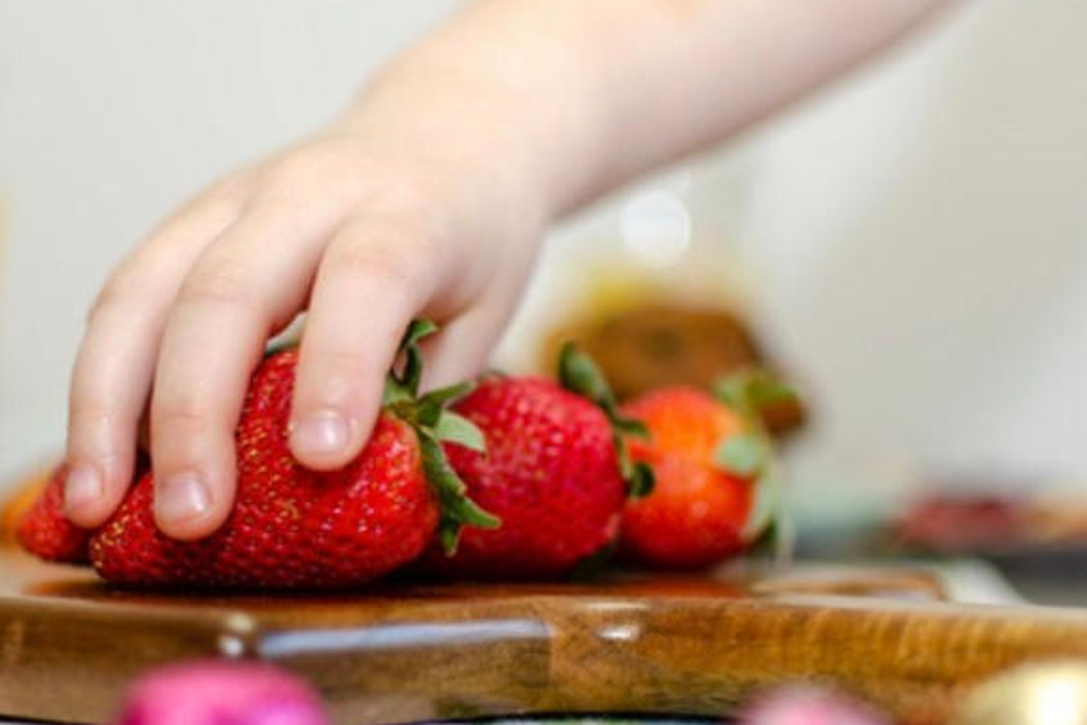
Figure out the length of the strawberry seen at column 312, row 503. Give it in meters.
0.056 m

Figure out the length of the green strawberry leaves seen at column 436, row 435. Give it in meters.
0.033 m

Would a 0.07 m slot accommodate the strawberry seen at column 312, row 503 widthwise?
yes

